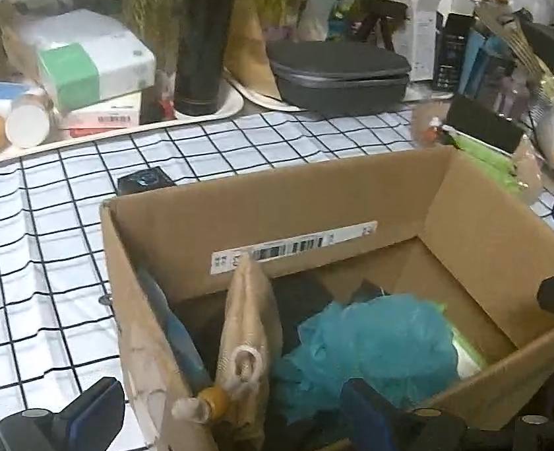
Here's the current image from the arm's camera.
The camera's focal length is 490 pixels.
Operator: Camera-to-point x=250, y=225 range?
[A] 0.20 metres
[B] 0.29 metres
Robot: B
Operator: In terms of distance to the camera, which is greater: point x=510, y=362 or point x=506, y=350?
[A] point x=506, y=350
[B] point x=510, y=362
Robot: A
Operator: Could you estimate how far point x=460, y=447 is from the camera?
[A] 0.09 metres
[B] 0.05 metres
Robot: A
Operator: What is the direct line distance between point x=460, y=447 and point x=510, y=362?
[A] 0.21 metres
[B] 0.14 metres
[C] 0.33 metres
[D] 0.51 metres
Robot: B
